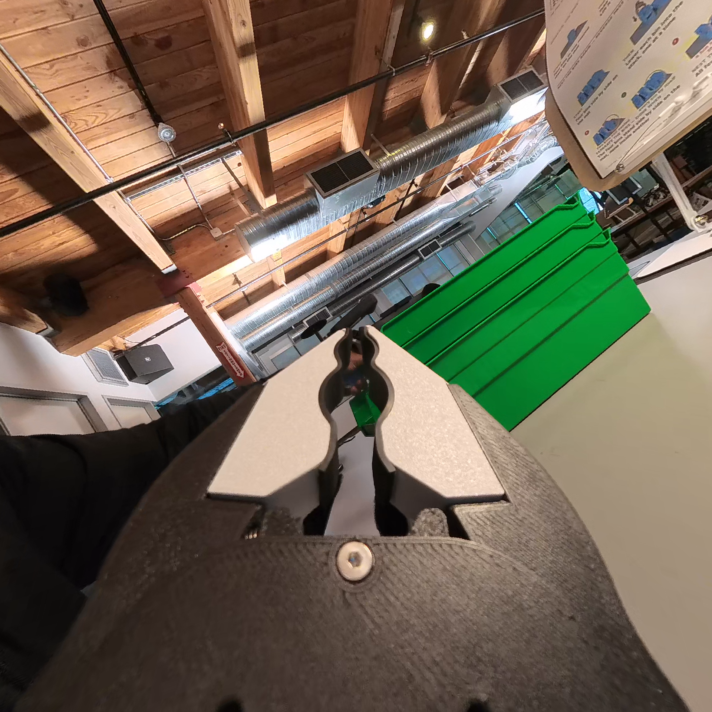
The z-distance from the camera to the spot at pixel 498,112 is 3.63 meters.
The depth of the spot at pixel 226,323 minus the depth of the spot at pixel 161,316 comes out to 0.85 meters.
distance from the spot at pixel 629,520 to the spot at pixel 168,75 is roughly 3.12 meters
